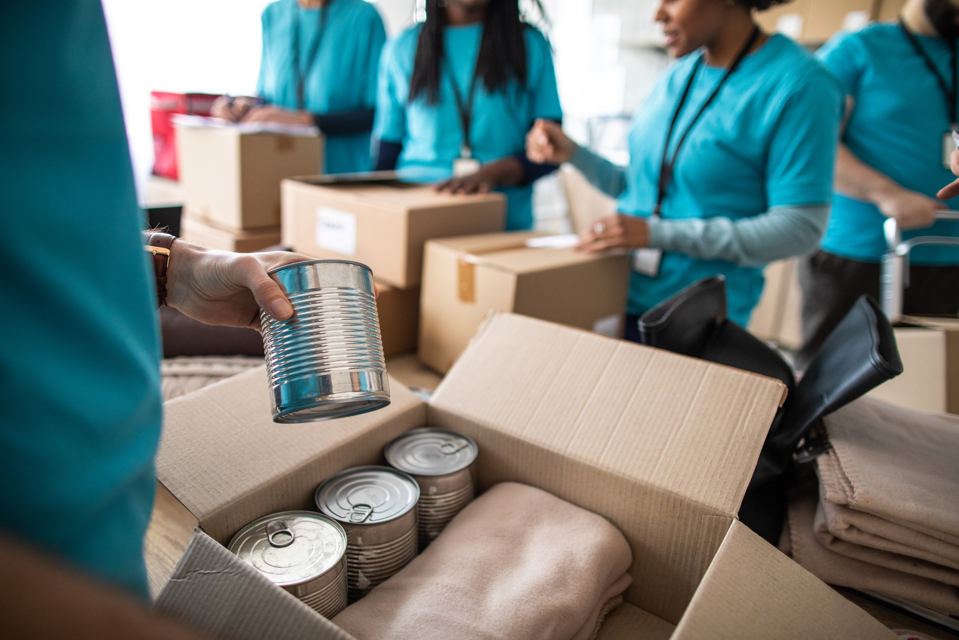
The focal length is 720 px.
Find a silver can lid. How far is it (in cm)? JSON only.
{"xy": [290, 546], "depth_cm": 63.4}
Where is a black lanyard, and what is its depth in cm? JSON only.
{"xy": [682, 102], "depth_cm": 120.0}
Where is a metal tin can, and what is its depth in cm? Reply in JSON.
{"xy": [325, 345], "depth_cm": 56.9}
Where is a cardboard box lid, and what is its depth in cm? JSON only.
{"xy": [617, 405], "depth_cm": 75.6}
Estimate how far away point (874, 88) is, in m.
1.42
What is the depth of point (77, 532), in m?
0.41
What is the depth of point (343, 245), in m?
1.24
